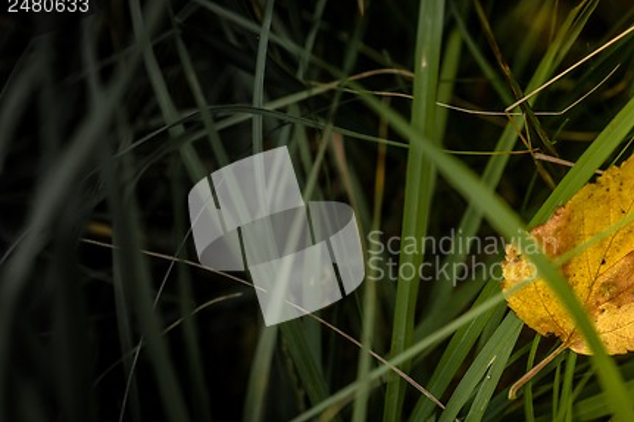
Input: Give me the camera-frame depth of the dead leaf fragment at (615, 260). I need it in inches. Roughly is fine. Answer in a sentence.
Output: The estimated depth of the dead leaf fragment at (615, 260) from the camera is 9 inches.
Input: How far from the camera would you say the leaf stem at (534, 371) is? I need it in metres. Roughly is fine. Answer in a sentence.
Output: In this image, the depth of the leaf stem at (534, 371) is roughly 0.22 metres.
